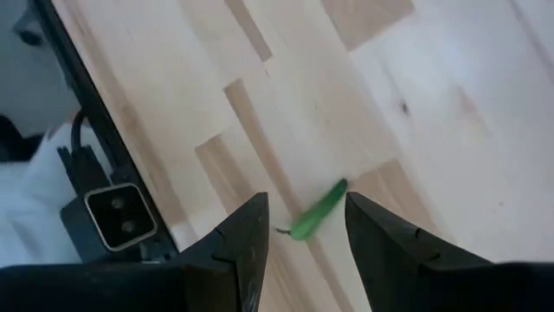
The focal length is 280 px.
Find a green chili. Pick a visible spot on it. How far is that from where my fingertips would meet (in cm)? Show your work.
Where the fingertips would meet: pixel (308, 206), depth ~ 10.9 cm
Green chili: pixel (316, 212), depth ~ 18.8 cm
Forward = object depth - fingertip depth = 18.8 - 10.9 = 7.9 cm
Right of the fingertips ~ 1.3 cm
Down from the fingertips ~ 1.8 cm
Distance = sqrt(forward**2 + right**2 + down**2) = sqrt(7.9**2 + 1.3**2 + 1.8**2) = 8.2 cm
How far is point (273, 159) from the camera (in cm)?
19.6
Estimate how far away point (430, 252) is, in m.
0.061
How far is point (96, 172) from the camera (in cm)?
20.5
